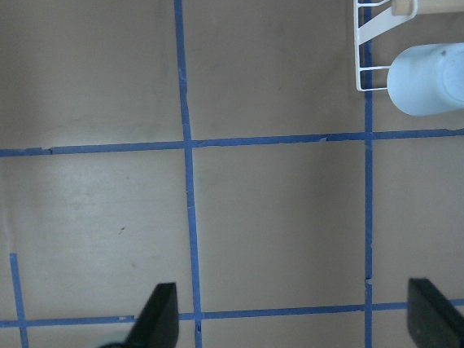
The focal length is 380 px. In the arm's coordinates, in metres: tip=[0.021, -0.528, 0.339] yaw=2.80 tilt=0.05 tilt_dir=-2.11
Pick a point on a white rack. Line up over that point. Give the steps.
White rack: at (405, 3)
Where the gripper would land: (269, 180)
Offset right in the image ≈ 0.111 m
Offset up in the image ≈ 0.167 m
Image right, in the arm's axes = (cos(yaw), sin(yaw)) = (cos(2.80), sin(2.80)) = (-0.942, 0.335)
Image up, in the arm's axes = (-sin(yaw), cos(yaw)) = (-0.335, -0.942)
Move = offset right · image right + offset up · image up = 0.111 · (-0.942, 0.335) + 0.167 · (-0.335, -0.942) = (-0.161, -0.120) m
Goal = tip + move = (0.021, -0.528) + (-0.161, -0.120) = (-0.140, -0.648) m
Length of the move = √((-0.161)² + (-0.120)²) = 0.201 m
Lined up to begin with (within 0.02 m)? 0.201 ≥ 0.02, so no
